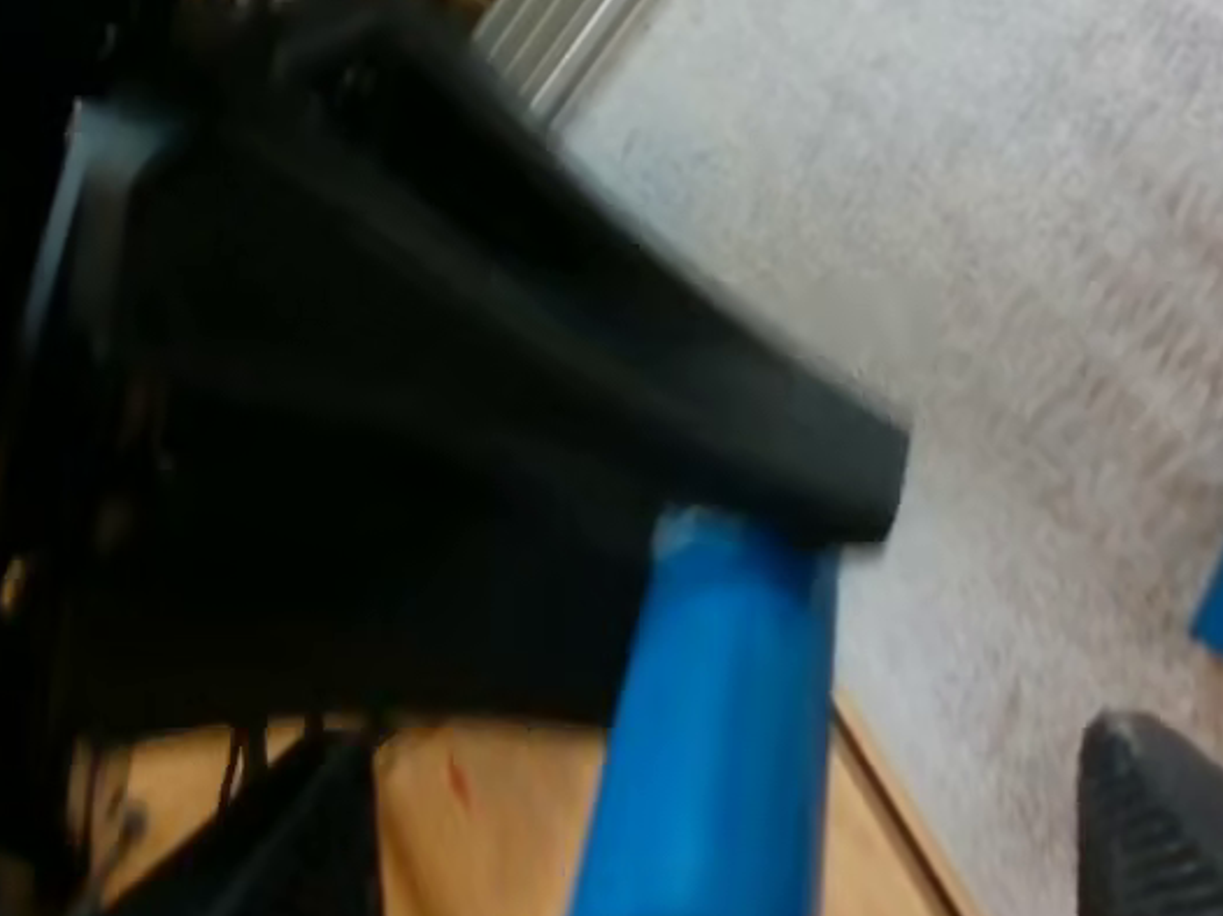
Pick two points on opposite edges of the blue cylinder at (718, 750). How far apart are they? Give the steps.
Physical size ≈ 1.8 cm
Endpoints: (615, 726), (826, 775)
Size in the image = √((826 − 615)² + (775 − 726)²) = 217 px
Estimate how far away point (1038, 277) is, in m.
0.390
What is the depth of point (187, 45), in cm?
12.3
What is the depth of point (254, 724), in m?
0.146
